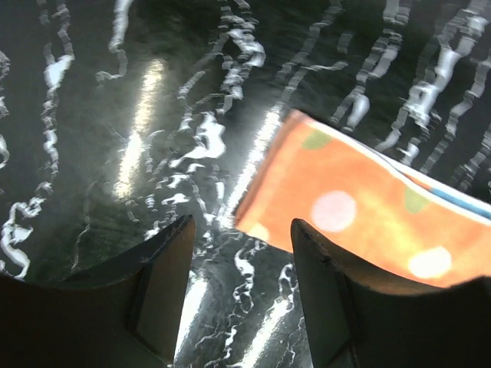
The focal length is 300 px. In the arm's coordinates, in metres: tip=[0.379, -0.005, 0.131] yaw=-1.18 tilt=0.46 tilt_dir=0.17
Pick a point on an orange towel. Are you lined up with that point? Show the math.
Orange towel: pixel (379, 208)
Spot straight below the gripper: (229, 152)
Error right in the picture ≈ 0.147 m
Error up in the picture ≈ -0.061 m
Picture right, in the arm's axes = (cos(yaw), sin(yaw)) = (cos(-1.18), sin(-1.18)) = (0.381, -0.925)
Picture up, in the arm's axes = (-sin(yaw), cos(yaw)) = (0.925, 0.381)
Move = error right · picture right + error up · picture up = 0.147 · (0.381, -0.925) + (-0.061) · (0.925, 0.381) = (0.000, -0.159) m
Goal = tip + move = (0.379, -0.005) + (0.000, -0.159) = (0.379, -0.164) m
Distance to move = √(0.000² + (-0.159)²) = 0.159 m
Lined up (within 0.02 m)? 0.159 ≥ 0.02, so no
